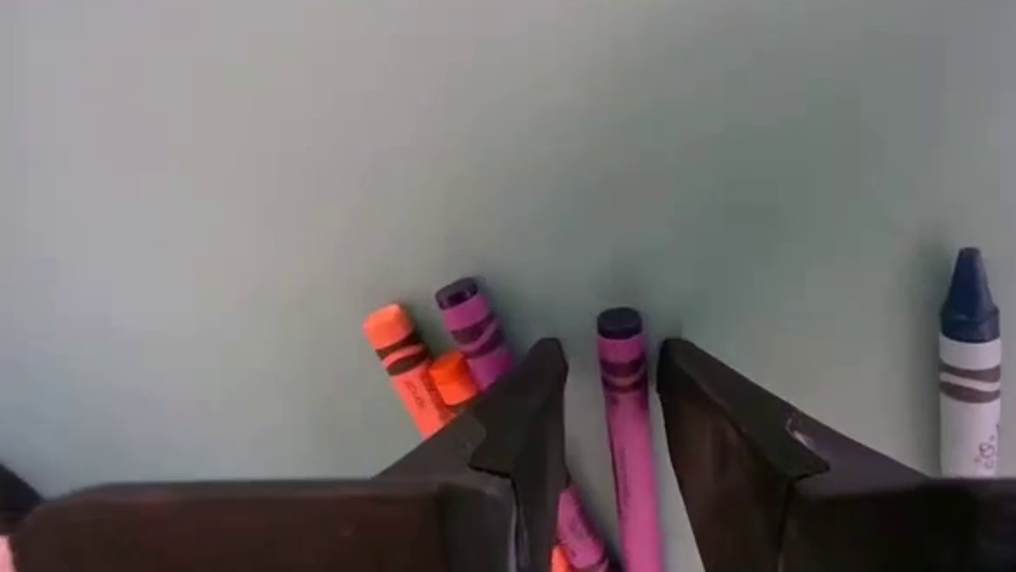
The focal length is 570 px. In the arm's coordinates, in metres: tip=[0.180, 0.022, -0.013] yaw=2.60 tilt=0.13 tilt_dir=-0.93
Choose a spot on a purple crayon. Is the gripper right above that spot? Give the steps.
Purple crayon: at (624, 421)
Going straight down, the gripper lands at: (612, 369)
Error right in the picture ≈ 0.003 m
Error up in the picture ≈ -0.003 m
Picture right, in the arm's axes = (cos(yaw), sin(yaw)) = (cos(2.60), sin(2.60)) = (-0.857, 0.516)
Picture up, in the arm's axes = (-sin(yaw), cos(yaw)) = (-0.516, -0.857)
Move = error right * picture right + error up * picture up = 0.003 * (-0.857, 0.516) + (-0.003) * (-0.516, -0.857) = (-0.001, 0.004) m
Target = tip + move = (0.180, 0.022) + (-0.001, 0.004) = (0.179, 0.026) m
Length of the move = sqrt((-0.001)^2 + 0.004^2) = 0.004 m
Lined up (within 0.02 m)? 0.004 < 0.02, so yes
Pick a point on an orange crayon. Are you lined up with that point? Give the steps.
Orange crayon: at (403, 369)
Going straight down, the gripper lands at: (612, 369)
Error right in the picture ≈ -0.036 m
Error up in the picture ≈ 0.005 m
Picture right, in the arm's axes = (cos(yaw), sin(yaw)) = (cos(2.60), sin(2.60)) = (-0.857, 0.516)
Picture up, in the arm's axes = (-sin(yaw), cos(yaw)) = (-0.516, -0.857)
Move = error right * picture right + error up * picture up = -0.036 * (-0.857, 0.516) + 0.005 * (-0.516, -0.857) = (0.028, -0.023) m
Target = tip + move = (0.180, 0.022) + (0.028, -0.023) = (0.208, -0.001) m
Length of the move = sqrt(0.028^2 + (-0.023)^2) = 0.036 m
Lined up (within 0.02 m)? 0.036 >= 0.02, so no
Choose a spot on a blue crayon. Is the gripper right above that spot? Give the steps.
Blue crayon: at (971, 360)
Going straight down, the gripper lands at: (612, 369)
Error right in the picture ≈ 0.057 m
Error up in the picture ≈ 0.011 m
Picture right, in the arm's axes = (cos(yaw), sin(yaw)) = (cos(2.60), sin(2.60)) = (-0.857, 0.516)
Picture up, in the arm's axes = (-sin(yaw), cos(yaw)) = (-0.516, -0.857)
Move = error right * picture right + error up * picture up = 0.057 * (-0.857, 0.516) + 0.011 * (-0.516, -0.857) = (-0.055, 0.020) m
Target = tip + move = (0.180, 0.022) + (-0.055, 0.020) = (0.125, 0.042) m
Length of the move = sqrt((-0.055)^2 + 0.020^2) = 0.059 m
Lined up (within 0.02 m)? 0.059 >= 0.02, so no
